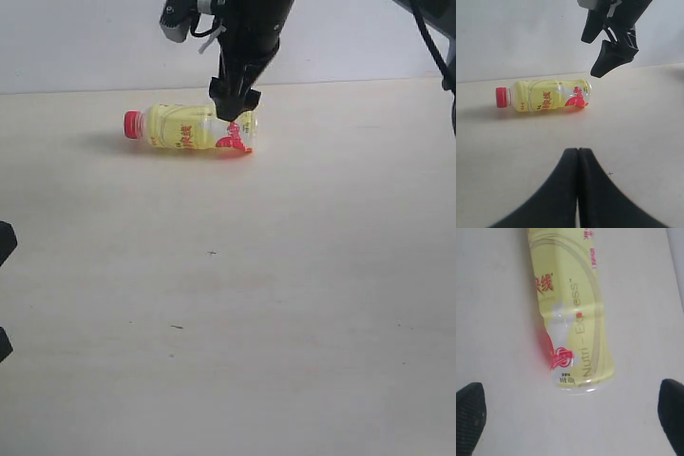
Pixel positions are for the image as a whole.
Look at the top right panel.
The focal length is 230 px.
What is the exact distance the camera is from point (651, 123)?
511 millimetres

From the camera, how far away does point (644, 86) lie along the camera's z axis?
2.234 feet

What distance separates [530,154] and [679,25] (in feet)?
2.259

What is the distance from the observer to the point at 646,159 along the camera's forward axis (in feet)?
1.341

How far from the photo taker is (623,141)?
0.445 m

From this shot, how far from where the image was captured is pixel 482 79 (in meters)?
0.600

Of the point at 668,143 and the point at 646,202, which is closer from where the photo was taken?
the point at 646,202

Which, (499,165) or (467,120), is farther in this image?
(467,120)

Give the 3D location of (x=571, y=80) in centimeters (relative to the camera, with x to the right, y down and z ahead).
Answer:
(0.5, -9.7, 66.4)

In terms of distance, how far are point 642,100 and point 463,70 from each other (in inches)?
17.66

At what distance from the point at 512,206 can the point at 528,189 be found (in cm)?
3.1

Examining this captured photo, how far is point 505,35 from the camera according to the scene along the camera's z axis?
0.557m

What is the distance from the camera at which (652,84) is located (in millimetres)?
704

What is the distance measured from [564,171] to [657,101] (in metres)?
0.565

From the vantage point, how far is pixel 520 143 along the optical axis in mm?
412

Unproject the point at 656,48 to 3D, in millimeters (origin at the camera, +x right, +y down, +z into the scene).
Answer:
(299, -227, 796)

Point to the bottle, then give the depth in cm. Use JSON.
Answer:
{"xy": [545, 95], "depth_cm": 47.5}

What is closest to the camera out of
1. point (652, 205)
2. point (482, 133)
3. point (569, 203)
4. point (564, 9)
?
point (569, 203)
